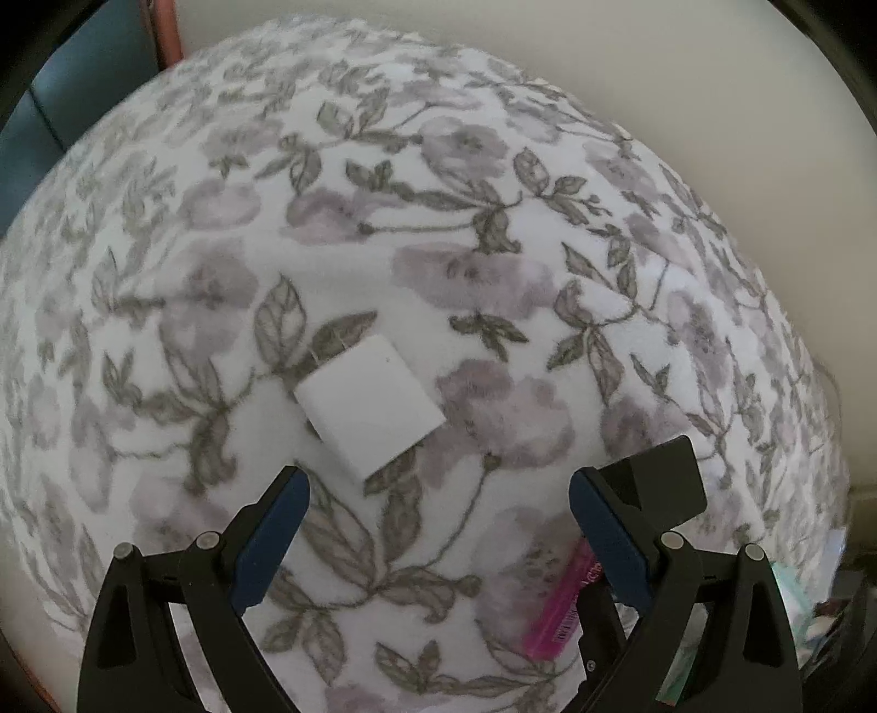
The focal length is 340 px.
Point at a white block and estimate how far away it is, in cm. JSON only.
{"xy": [369, 403], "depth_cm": 11.4}
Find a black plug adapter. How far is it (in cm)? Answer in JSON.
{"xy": [664, 483], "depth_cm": 11.4}
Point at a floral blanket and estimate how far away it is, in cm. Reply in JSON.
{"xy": [494, 274], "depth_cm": 14.6}
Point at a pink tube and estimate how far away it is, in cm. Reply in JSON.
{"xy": [559, 609], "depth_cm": 11.9}
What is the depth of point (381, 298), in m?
0.146
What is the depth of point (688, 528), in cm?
14.3
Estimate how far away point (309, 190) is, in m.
0.160
